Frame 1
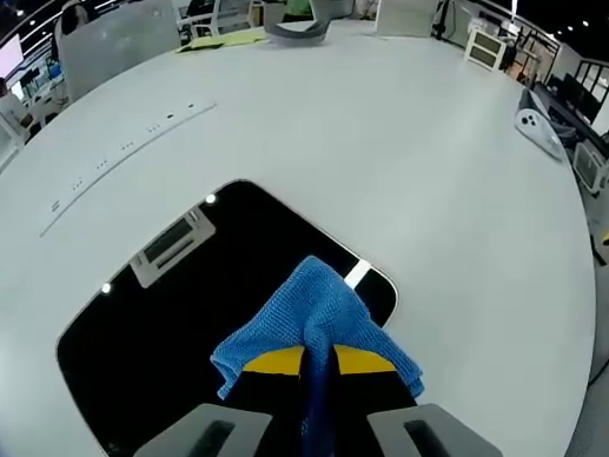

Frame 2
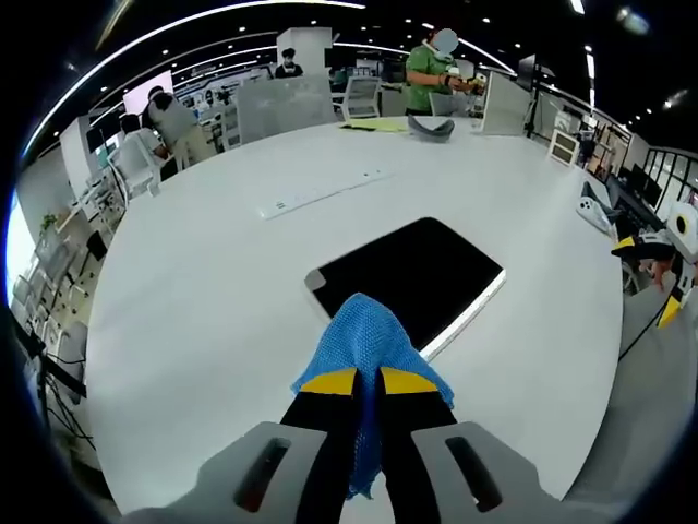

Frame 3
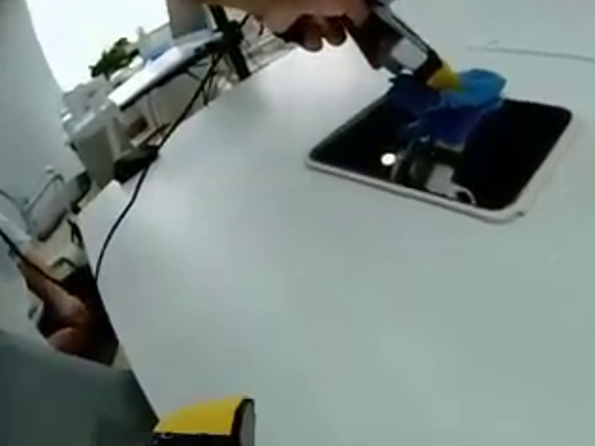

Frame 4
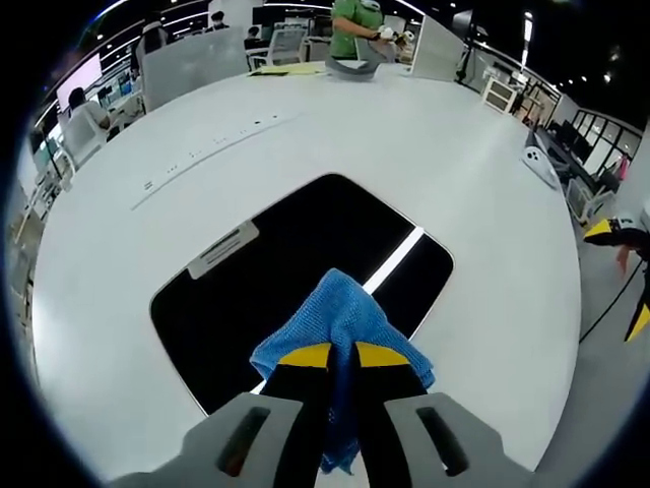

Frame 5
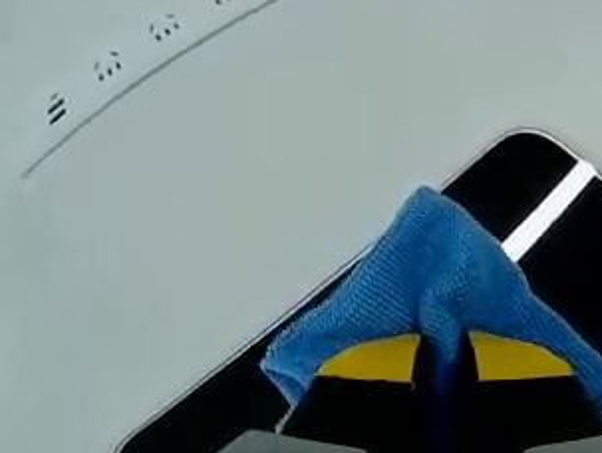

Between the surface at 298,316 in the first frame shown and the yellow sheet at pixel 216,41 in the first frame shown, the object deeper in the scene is the yellow sheet at pixel 216,41 in the first frame shown.
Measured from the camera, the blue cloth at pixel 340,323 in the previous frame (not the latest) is 115 mm away.
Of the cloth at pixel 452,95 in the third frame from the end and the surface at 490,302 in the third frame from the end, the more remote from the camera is the cloth at pixel 452,95 in the third frame from the end.
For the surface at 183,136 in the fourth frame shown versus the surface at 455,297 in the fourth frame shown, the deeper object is the surface at 183,136 in the fourth frame shown.
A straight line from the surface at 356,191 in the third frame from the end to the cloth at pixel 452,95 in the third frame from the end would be 133 mm long.
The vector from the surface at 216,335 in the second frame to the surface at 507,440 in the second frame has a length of 336 mm.
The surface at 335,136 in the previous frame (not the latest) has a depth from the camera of 282 mm.
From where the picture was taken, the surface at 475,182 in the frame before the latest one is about 266 mm away.
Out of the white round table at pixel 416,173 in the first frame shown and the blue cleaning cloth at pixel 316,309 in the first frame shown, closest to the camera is the blue cleaning cloth.
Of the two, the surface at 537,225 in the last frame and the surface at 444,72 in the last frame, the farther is the surface at 444,72 in the last frame.
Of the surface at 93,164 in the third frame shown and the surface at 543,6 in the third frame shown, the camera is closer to the surface at 543,6 in the third frame shown.
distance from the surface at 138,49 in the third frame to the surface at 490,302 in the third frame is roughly 3091 mm
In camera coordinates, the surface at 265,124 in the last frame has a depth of 190 mm.
